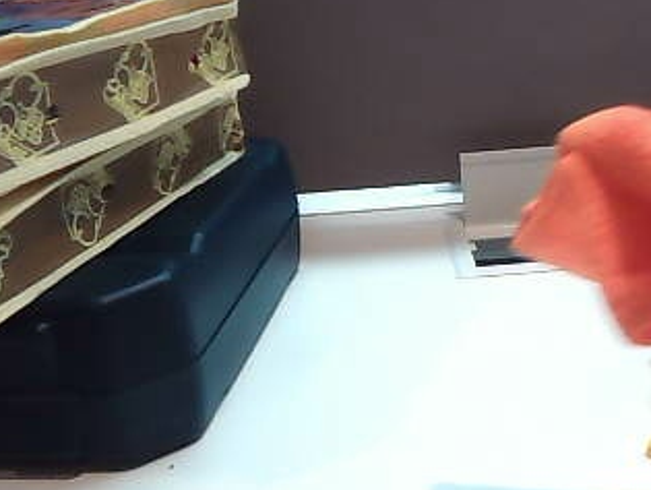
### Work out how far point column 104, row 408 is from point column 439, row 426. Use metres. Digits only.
0.155

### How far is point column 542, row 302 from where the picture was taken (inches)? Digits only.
22.4

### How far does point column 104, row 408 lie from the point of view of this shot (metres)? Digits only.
0.433

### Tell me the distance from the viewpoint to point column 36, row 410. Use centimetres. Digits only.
43.7

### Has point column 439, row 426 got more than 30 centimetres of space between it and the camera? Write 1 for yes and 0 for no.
1

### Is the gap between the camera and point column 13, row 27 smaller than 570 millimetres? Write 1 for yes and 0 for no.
1

